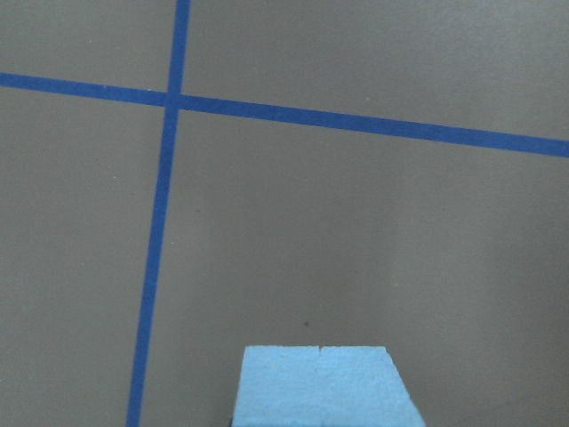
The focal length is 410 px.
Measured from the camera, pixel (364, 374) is 0.137m away.
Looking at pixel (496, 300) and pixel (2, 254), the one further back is pixel (2, 254).
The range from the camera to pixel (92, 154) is 0.293m.
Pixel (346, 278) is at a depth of 0.271m.
